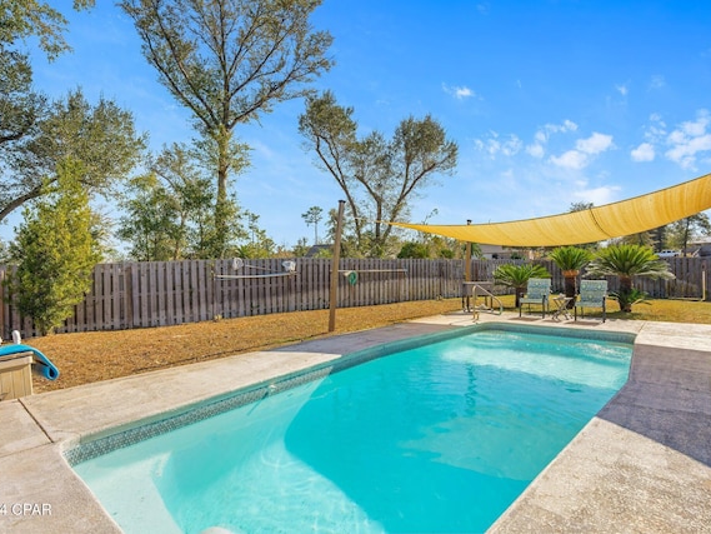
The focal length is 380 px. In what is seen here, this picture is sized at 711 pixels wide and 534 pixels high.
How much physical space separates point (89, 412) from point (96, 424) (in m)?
0.36

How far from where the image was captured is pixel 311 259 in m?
11.3

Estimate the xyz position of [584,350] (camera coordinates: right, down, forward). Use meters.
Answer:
(4.17, 1.52, 6.88)

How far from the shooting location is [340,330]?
25.7 feet

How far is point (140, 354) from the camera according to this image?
572cm

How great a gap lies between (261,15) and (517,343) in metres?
15.3

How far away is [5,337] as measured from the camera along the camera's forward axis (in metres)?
6.47

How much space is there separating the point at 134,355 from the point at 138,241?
29.7 ft

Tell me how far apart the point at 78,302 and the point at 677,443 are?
842 cm

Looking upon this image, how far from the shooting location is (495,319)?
360 inches

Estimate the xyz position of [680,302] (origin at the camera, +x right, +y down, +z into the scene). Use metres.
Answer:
(10.85, 1.16, 12.55)

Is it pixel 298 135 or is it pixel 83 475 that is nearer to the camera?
pixel 83 475

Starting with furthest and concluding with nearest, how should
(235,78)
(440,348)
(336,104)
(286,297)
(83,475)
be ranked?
(336,104) > (235,78) > (286,297) > (440,348) > (83,475)

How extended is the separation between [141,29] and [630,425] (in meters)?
18.2

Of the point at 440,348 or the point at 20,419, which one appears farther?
the point at 440,348

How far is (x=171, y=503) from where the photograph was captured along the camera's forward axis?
9.25 feet

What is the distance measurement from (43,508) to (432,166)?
2257cm

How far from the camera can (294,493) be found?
3.03m

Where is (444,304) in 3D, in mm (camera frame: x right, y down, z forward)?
(3039, 1278, 12979)

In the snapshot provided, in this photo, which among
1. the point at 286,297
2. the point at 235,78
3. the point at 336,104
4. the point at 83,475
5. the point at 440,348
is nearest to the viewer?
the point at 83,475

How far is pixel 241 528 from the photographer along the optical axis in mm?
2638

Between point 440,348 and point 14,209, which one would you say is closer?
point 440,348

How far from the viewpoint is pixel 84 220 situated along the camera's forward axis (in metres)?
6.78
